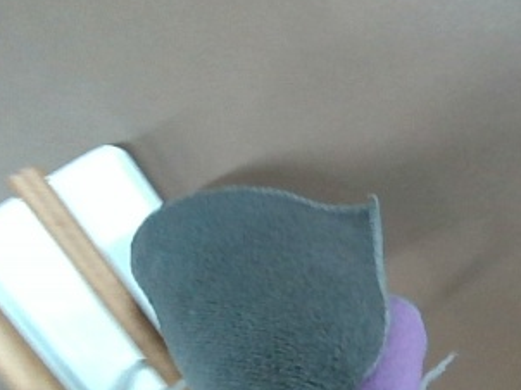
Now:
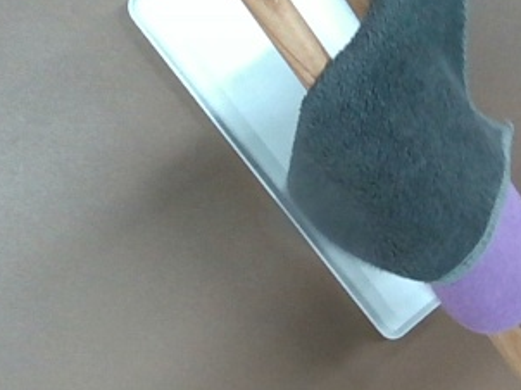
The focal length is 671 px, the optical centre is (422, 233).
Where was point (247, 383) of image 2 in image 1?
out of view
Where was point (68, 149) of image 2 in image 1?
out of view
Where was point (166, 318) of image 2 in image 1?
out of view
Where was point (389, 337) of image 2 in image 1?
out of view
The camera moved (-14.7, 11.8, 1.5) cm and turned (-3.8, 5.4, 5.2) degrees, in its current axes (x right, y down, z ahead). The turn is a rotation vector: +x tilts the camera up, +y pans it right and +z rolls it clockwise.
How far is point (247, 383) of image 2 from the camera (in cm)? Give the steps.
In image 1: out of view, so can't triangulate
Depth ≈ 38.9 cm
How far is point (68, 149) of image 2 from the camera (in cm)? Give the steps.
In image 1: out of view, so can't triangulate
Depth ≈ 33.5 cm
